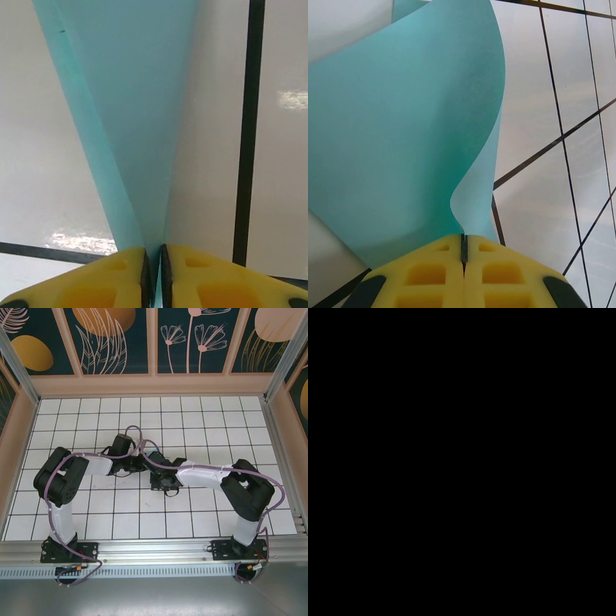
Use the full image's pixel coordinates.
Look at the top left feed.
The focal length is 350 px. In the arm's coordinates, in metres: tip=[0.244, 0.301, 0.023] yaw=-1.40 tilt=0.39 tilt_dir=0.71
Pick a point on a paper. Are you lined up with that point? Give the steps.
Paper: pixel (132, 53)
Going straight down, the gripper lands at: (162, 248)
Gap right in the picture: about -0.007 m
Gap up in the picture: about 0.055 m
Picture right, in the arm's axes = (cos(yaw), sin(yaw)) = (cos(-1.40), sin(-1.40)) = (0.170, -0.985)
Picture up, in the arm's axes = (-sin(yaw), cos(yaw)) = (0.985, 0.170)
Move = gap right * picture right + gap up * picture up = -0.007 * (0.170, -0.985) + 0.055 * (0.985, 0.170) = (0.053, 0.016) m
Goal = tip + move = (0.244, 0.301) + (0.053, 0.016) = (0.297, 0.317) m
Length of the move = sqrt(0.053^2 + 0.016^2) = 0.055 m
Lined up (within 0.02 m)? 0.055 >= 0.02, so no
